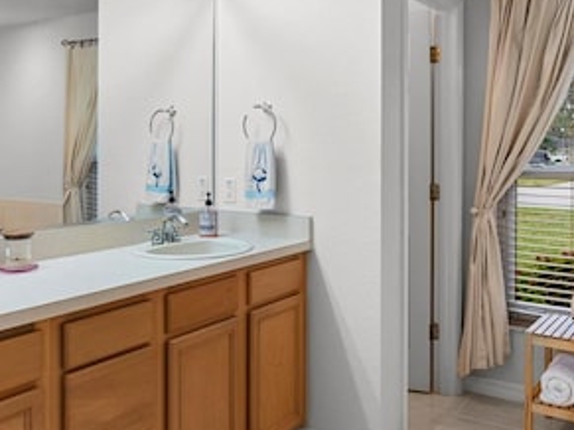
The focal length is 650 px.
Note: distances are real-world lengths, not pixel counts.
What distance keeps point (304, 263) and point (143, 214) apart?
76cm

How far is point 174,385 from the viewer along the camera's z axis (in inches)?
90.2

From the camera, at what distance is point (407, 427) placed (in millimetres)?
3127

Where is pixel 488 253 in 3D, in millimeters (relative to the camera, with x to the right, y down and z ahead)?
(1048, 194, 3363)

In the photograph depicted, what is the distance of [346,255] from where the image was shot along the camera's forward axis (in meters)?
2.81

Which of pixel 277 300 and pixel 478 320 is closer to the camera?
pixel 277 300

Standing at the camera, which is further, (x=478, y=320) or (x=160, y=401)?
(x=478, y=320)

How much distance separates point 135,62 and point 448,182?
5.64 feet

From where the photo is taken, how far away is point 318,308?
2919 millimetres

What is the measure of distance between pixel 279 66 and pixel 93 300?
1.40 m

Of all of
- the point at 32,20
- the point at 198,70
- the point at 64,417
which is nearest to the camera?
the point at 64,417

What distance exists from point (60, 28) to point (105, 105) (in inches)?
14.4

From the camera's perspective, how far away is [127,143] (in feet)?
9.42

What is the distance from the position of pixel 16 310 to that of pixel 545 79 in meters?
2.54

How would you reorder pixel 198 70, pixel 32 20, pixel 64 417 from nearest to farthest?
pixel 64 417 → pixel 32 20 → pixel 198 70

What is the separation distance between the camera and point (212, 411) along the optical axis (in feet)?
8.10

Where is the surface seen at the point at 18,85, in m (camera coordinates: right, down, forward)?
(-0.99, -0.48, 2.42)

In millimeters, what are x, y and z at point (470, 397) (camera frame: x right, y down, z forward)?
(982, 961, 3525)

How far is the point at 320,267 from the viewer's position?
289 centimetres

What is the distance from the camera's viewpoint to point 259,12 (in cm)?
292

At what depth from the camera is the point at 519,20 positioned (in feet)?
10.4

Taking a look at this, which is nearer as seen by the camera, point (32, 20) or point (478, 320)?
point (32, 20)

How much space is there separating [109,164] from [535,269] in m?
2.21
